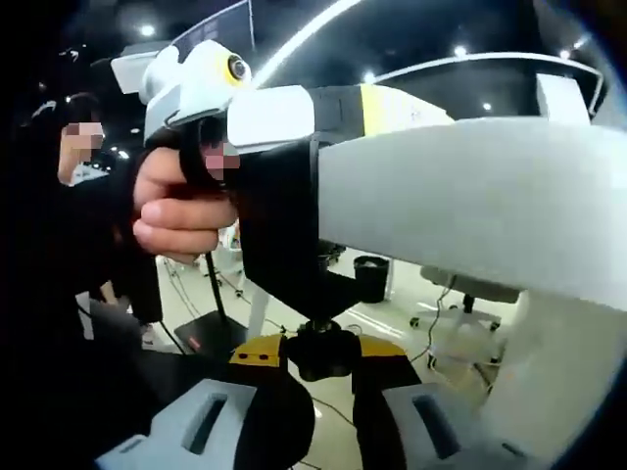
By my estimate, the black screw clamp at (278, 240) is 6.6 centimeters from the camera.
Between the black screw clamp at (278, 240) and the white desk at (470, 196), the distance is 5.5 centimeters.
Of the two, the white desk at (470, 196) and the round black knob at (320, 348), the one nearest the camera is the white desk.
In the comparison between the point at (462, 344) and the point at (361, 268), the closer to the camera is the point at (462, 344).
Seen from the camera, the point at (319, 382) lies at a depth of 71.6 centimeters.
